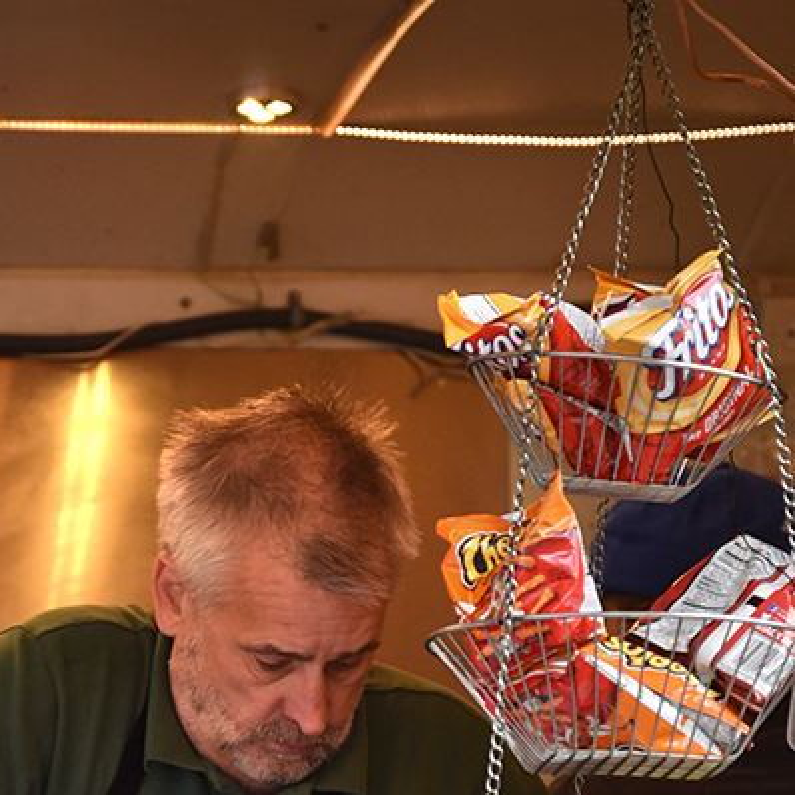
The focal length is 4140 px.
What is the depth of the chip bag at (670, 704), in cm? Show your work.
Endpoints: (576, 712), (748, 727)
Real span ≈ 12.5 cm
Span in the image = √((748 − 576)² + (727 − 712)²) = 173 px
Depth = focal length × real span / span in the image = 4140 × 12.5 / 173 = 299.1 cm
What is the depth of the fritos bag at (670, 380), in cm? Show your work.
Endpoints: (604, 271), (641, 482)
Real span ≈ 15.6 cm
Span in the image = √((641 − 604)² + (482 − 271)²) = 214 px
Depth = focal length × real span / span in the image = 4140 × 15.6 / 214 = 301.8 cm
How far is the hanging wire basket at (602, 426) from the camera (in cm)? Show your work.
Endpoints: (472, 372), (770, 401)
Real span ≈ 22.1 cm
Span in the image = √((770 − 472)² + (401 − 372)²) = 299 px
Depth = focal length × real span / span in the image = 4140 × 22.1 / 299 = 306.0 cm
